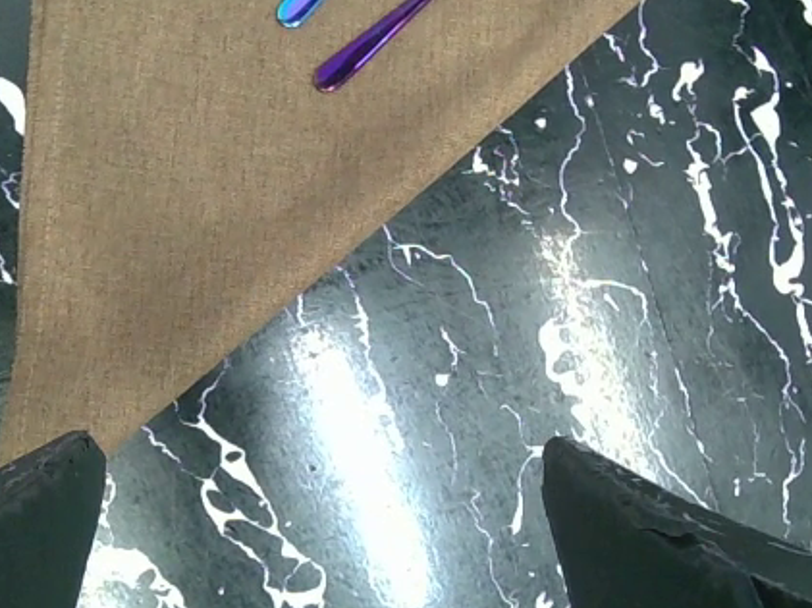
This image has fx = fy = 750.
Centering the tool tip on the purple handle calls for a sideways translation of 0.4 centimeters right.
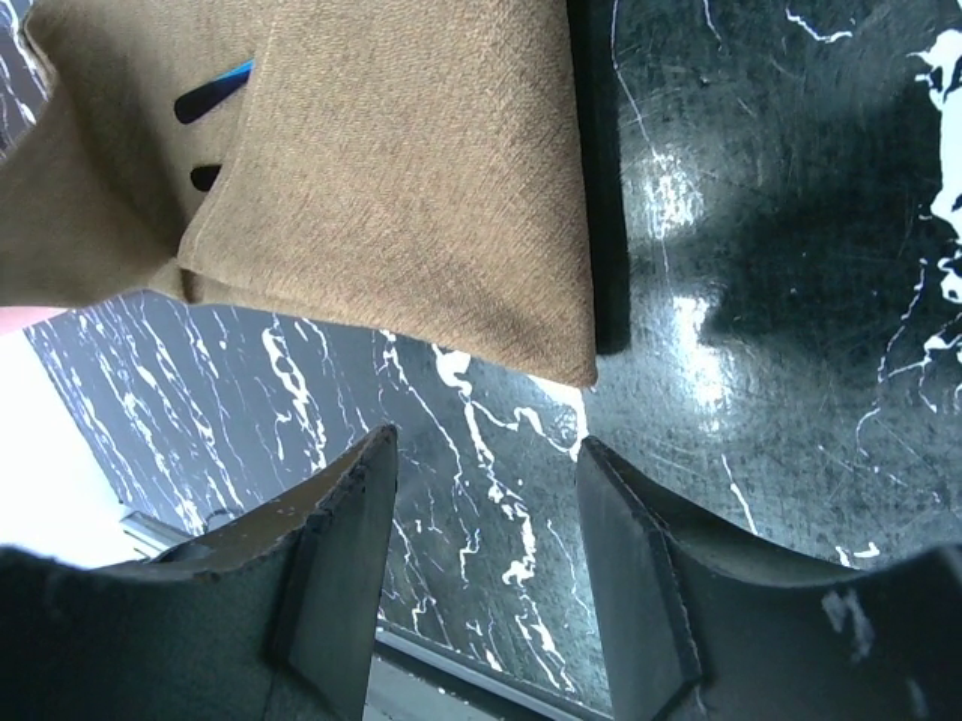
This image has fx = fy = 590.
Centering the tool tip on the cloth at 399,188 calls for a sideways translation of 2.7 centimeters left.
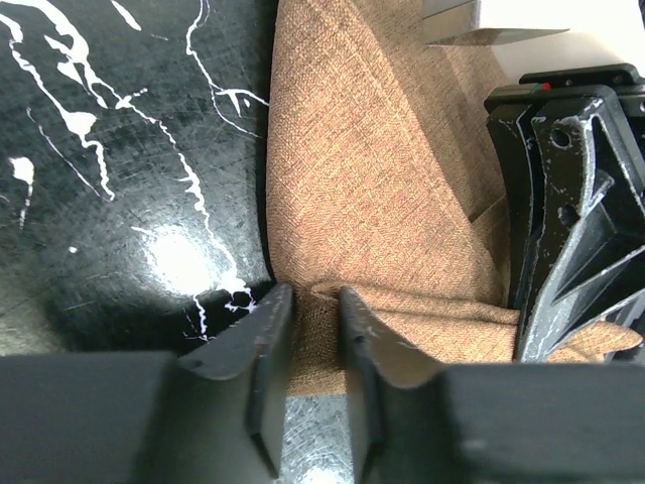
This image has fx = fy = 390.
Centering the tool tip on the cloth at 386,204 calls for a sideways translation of 2.9 centimeters right.
